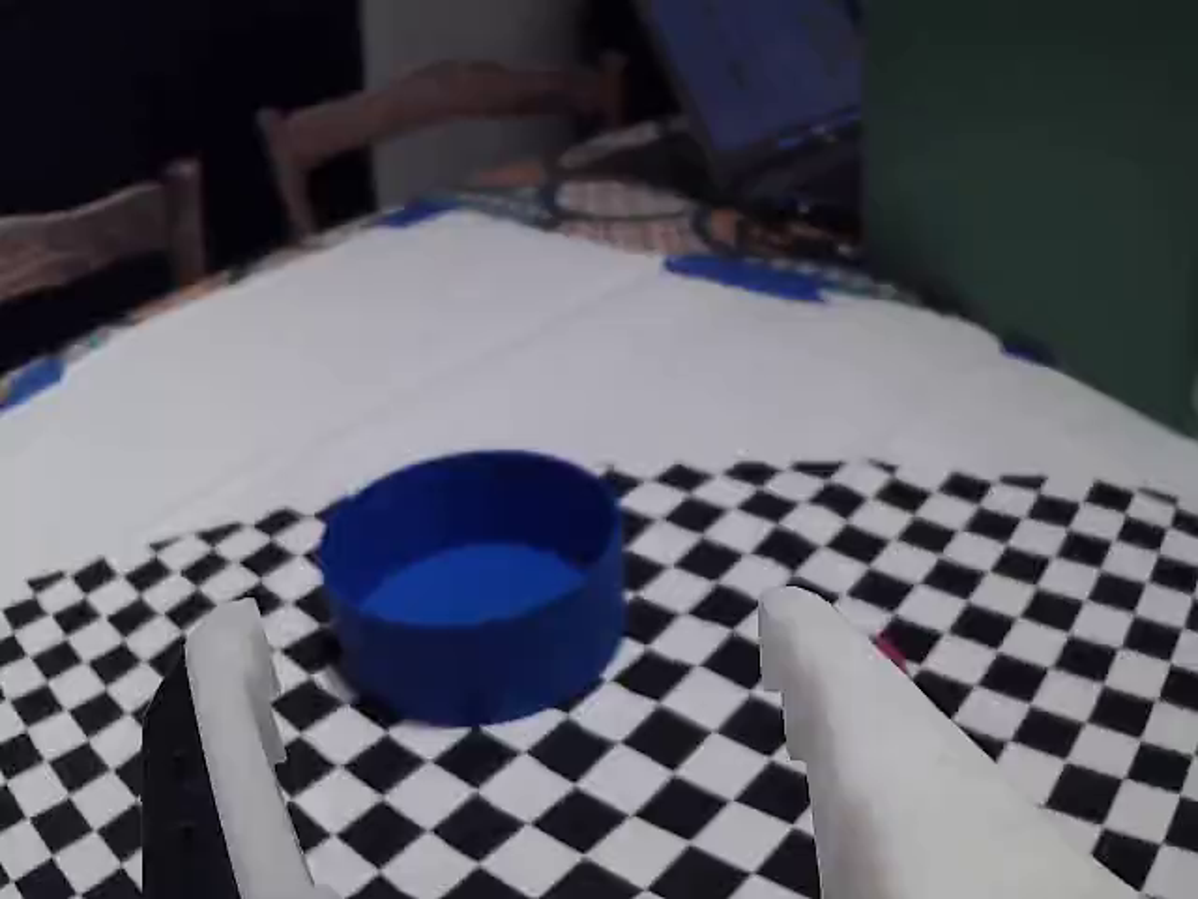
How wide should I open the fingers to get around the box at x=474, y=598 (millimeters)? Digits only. 94
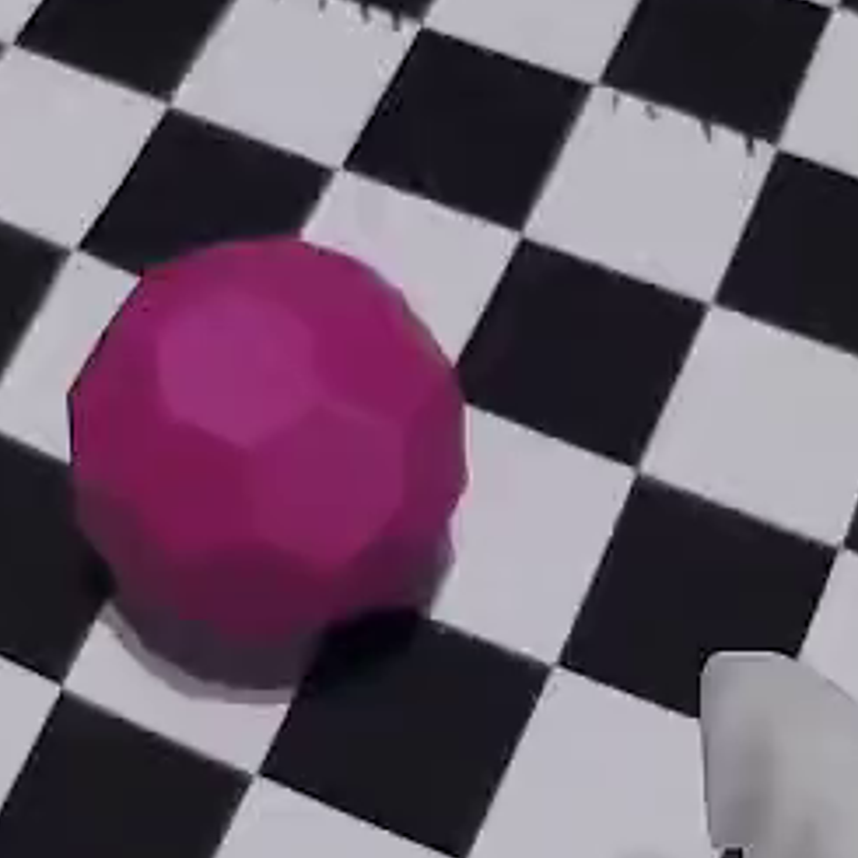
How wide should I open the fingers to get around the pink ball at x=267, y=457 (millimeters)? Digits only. 33
